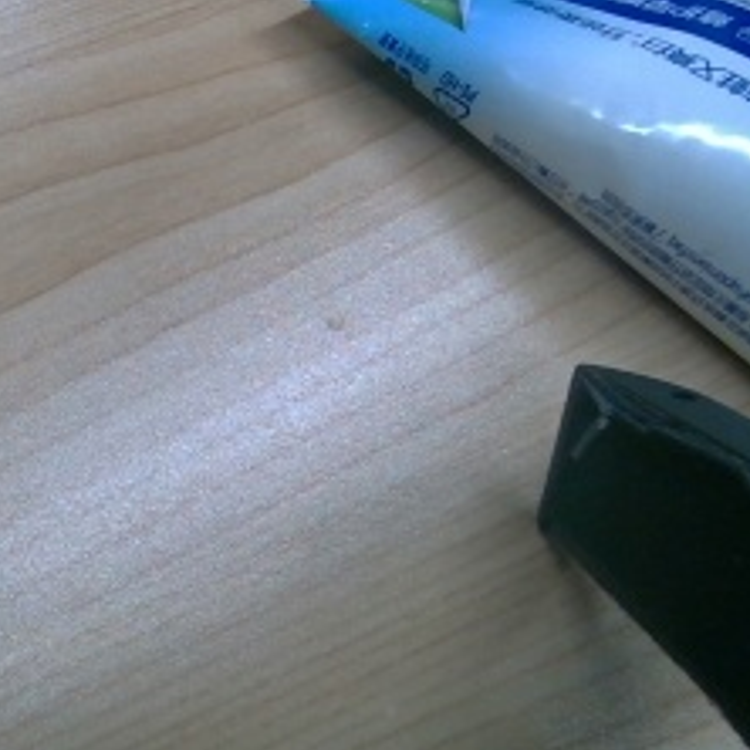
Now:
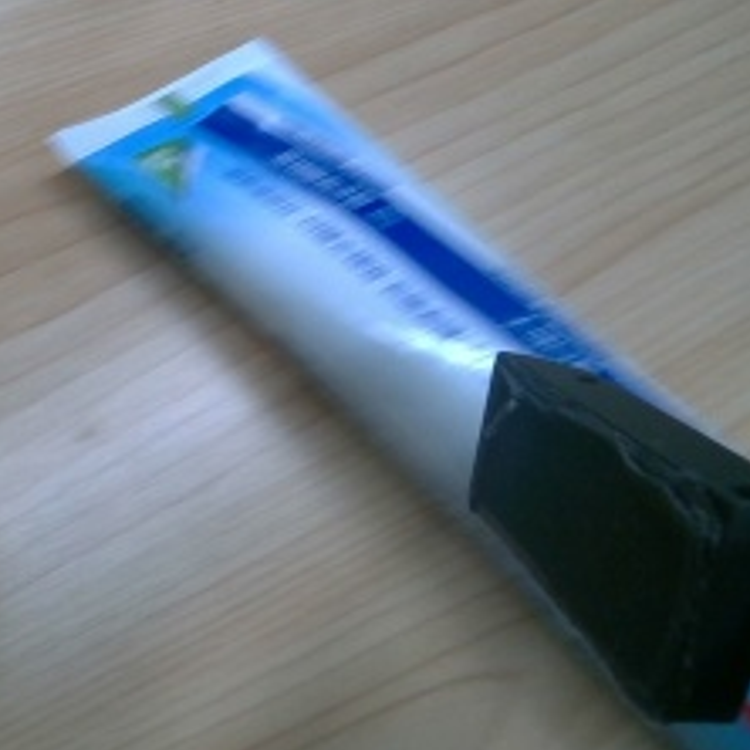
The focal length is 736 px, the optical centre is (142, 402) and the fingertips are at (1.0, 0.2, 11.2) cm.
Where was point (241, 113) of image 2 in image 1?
out of view
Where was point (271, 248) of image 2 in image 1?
[593, 74]
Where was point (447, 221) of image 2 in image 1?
out of view
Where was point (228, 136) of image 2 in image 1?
out of view
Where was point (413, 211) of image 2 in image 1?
out of view
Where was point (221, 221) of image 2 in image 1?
[512, 50]
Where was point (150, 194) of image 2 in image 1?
[413, 26]
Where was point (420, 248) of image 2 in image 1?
out of view
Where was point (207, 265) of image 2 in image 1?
[493, 110]
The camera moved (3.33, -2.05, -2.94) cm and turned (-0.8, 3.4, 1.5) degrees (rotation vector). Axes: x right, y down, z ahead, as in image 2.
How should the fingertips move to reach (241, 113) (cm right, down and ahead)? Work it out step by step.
Match in image 1: out of view, so can't triangulate
Depth ≈ 15.7 cm
Right of the camera = (x - centre x) × depth / focal length = (241 - 142) × 15.7 / 736 = 2.1 cm
Down from the camera = (y - centre y) × depth / focal length = (113 - 402) × 15.7 / 736 = -6.2 cm
Offset = (right, down, depth) - fingertips = (2.1, -6.2, 15.7) - (1.0, 0.2, 11.2) = (1.1, -6.4, 4.5) cm
Would the fingertips close on that exact spot? no
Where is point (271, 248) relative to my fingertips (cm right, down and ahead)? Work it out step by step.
Match in image 1: (593, 74)
Lens distortion: small
With the camera's turn undone = (593, 74) rotated by (0.8, -3.4, -1.5) degrees = (529, 62)
Parallax in x = 529 - 271 = 258 px
Pixels from centre = 529 - 142 = 387 px
Depth = (focal length × move right - pixels from centre × move ahead) / parallax = (736 × 3.33 - 387 × (-2.94)) / 258 = (2450.88 - (-1137.78)) / 258 = 3588.66 / 258 = 13.9 cm
Right of the camera = (x - centre x) × depth / focal length = (271 - 142) × 13.9 / 736 = 2.4 cm
Down from the camera = (y - centre y) × depth / focal length = (248 - 402) × 13.9 / 736 = -2.9 cm
Offset = (right, down, depth) - fingertips = (2.4, -2.9, 13.9) - (1.0, 0.2, 11.2) = (1.4, -3.1, 2.7) cm
Would the fingertips close on that exact spot? no
